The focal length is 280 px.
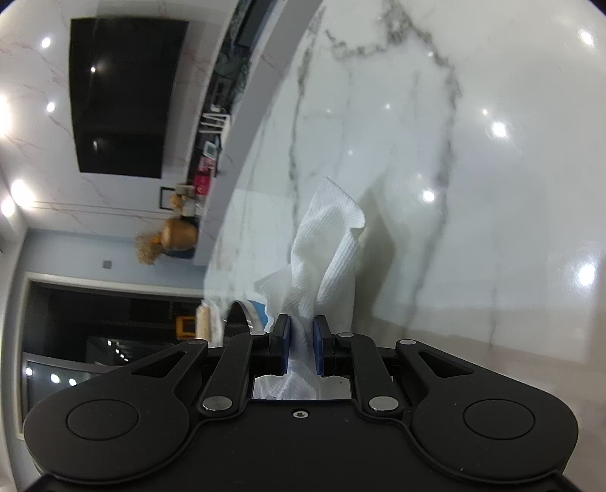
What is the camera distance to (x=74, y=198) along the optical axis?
180.8cm

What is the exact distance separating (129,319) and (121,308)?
19.8 cm

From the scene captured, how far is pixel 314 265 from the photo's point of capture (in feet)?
0.459

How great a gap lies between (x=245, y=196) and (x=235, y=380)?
17.69 inches

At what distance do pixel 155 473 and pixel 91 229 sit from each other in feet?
9.750

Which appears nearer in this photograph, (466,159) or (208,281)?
(466,159)

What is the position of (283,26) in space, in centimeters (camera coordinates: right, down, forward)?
(-8.0, -97.2, 91.2)

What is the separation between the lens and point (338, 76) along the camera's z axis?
22.6cm

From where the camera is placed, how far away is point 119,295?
2349 millimetres

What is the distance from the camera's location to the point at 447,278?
0.121m

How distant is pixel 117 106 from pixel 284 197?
1.575m

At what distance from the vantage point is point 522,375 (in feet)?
0.256

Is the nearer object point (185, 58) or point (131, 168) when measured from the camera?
point (185, 58)

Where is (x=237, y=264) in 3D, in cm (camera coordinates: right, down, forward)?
(-11.5, 1.7, 49.6)

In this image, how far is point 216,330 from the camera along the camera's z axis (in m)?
0.647

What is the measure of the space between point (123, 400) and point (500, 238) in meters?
0.138

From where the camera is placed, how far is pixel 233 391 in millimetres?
61

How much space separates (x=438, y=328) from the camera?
4.79 inches

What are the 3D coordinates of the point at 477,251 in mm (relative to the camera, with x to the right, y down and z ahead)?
(77, -2, 107)

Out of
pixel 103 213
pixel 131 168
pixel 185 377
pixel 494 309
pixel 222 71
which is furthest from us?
pixel 103 213

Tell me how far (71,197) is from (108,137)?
34.75 inches

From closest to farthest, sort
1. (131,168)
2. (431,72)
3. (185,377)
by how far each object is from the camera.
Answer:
(185,377) → (431,72) → (131,168)

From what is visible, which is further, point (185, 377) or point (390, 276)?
point (390, 276)
